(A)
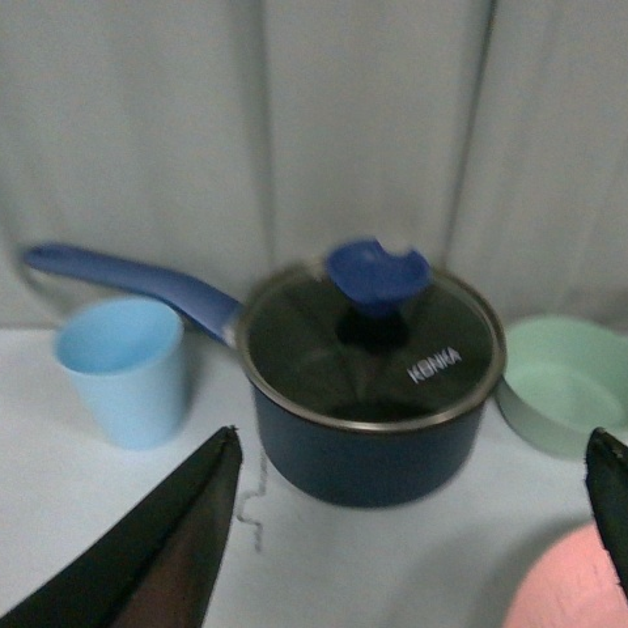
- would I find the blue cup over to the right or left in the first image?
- Left.
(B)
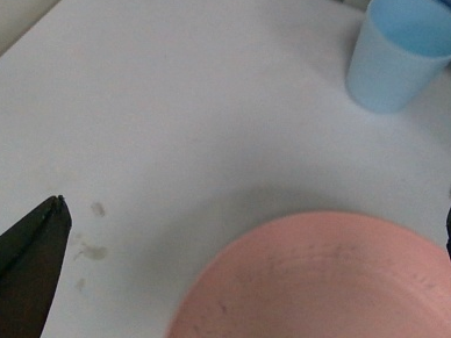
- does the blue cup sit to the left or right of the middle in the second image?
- Right.
